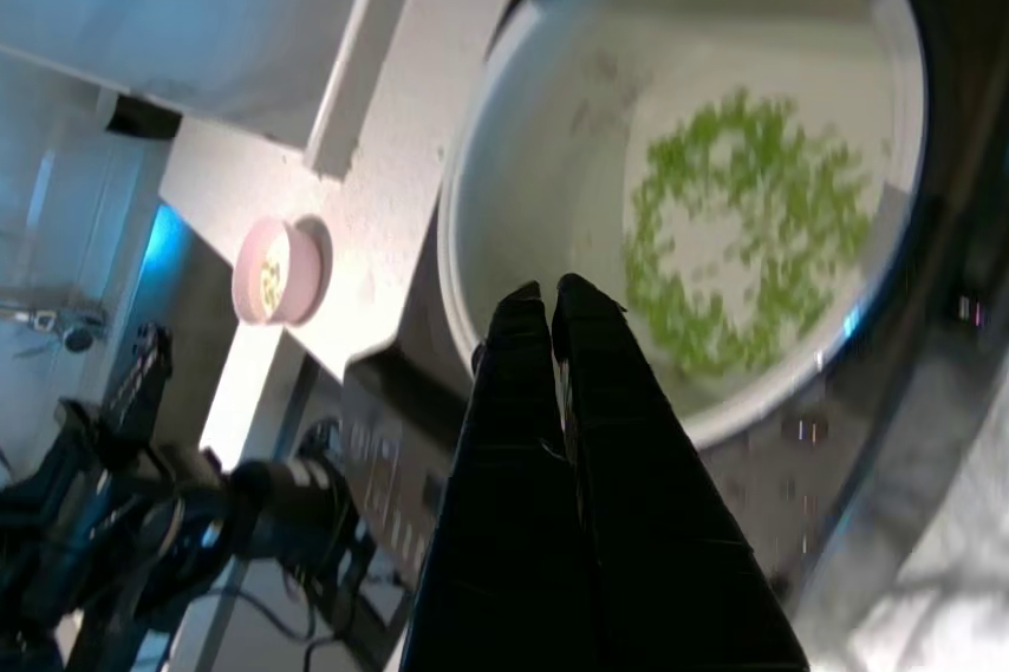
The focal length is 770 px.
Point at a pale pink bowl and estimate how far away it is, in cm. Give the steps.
Pixel: (304, 256)
Edges: (269, 323), (285, 222)
Size in the image = √((285 − 269)² + (323 − 222)²) = 102 px
Real size ≈ 11.1 cm
Distance from the camera = focal length × real size / size in the image = 770 × 11.1 / 102 = 83.8 cm
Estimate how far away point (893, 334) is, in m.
0.24
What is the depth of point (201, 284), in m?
1.31
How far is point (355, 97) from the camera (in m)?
0.78
